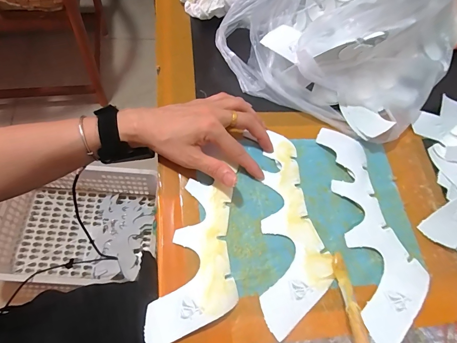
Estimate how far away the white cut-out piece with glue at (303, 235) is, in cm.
33.2
